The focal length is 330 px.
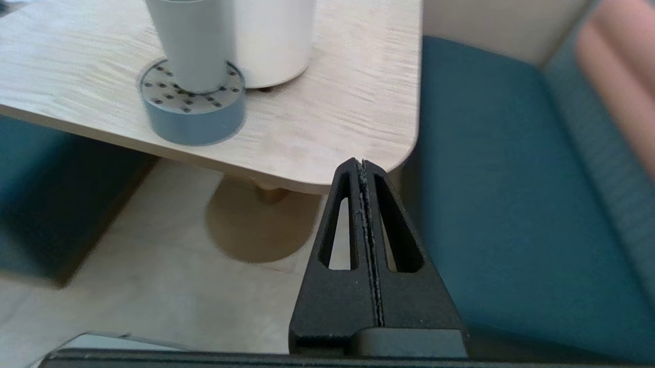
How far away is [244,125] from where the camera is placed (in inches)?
16.72

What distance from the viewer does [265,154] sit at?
39.6 centimetres

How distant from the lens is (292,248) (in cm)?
105.8

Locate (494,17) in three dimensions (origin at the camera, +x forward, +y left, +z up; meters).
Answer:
(1.238, -0.633, 0.647)

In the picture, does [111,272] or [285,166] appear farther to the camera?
[111,272]

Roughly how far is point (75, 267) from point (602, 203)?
1454mm

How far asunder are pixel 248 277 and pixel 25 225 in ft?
1.77

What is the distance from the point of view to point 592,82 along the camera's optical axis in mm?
1001

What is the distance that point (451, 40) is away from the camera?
1.32 m

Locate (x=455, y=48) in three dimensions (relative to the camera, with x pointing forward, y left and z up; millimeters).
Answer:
(1282, -499, 545)

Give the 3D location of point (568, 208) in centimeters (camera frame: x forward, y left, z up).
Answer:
(81.8, -60.4, -5.7)

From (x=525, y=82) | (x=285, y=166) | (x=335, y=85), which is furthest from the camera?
(x=525, y=82)

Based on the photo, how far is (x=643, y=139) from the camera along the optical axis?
2.613ft

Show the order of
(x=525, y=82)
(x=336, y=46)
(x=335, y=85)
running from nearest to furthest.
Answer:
(x=335, y=85), (x=336, y=46), (x=525, y=82)

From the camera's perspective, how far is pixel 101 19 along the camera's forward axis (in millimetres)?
525

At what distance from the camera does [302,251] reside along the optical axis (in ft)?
3.51

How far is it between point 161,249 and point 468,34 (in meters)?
1.38

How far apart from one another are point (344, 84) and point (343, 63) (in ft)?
0.20

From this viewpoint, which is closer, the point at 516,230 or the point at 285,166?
the point at 285,166

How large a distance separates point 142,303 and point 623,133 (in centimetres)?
139.4

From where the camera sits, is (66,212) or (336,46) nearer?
(336,46)

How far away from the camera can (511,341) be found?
0.64 m

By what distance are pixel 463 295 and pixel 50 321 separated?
3.430 feet
